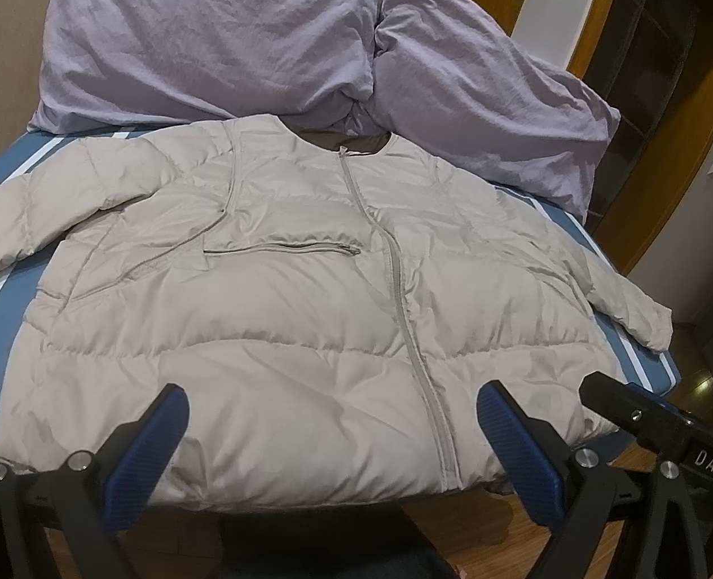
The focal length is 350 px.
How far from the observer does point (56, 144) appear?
0.364 meters

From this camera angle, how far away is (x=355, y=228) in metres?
0.304

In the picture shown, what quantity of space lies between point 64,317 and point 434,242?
0.321m

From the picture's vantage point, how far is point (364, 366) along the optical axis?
218 mm

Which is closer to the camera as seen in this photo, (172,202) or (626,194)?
(172,202)

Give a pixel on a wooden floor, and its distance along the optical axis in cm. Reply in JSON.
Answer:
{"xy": [513, 543], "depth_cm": 72.7}

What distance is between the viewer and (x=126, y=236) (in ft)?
0.822

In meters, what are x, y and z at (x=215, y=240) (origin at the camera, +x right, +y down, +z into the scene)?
(-0.113, -0.040, 0.261)

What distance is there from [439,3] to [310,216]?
0.501m

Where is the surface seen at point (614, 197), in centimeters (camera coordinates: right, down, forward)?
(131.4, -46.4, 135.7)

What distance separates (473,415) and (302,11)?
23.21 inches

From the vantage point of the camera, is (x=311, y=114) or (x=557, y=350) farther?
(x=311, y=114)

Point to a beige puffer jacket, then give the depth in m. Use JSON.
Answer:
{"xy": [279, 317], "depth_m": 0.212}

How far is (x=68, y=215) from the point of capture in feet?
0.764

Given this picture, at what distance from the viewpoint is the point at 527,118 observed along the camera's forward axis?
572 millimetres

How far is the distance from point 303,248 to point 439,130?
0.428 meters

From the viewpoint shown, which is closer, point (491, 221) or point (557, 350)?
point (557, 350)

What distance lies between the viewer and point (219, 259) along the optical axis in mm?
238

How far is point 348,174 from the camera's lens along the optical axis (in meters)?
0.446
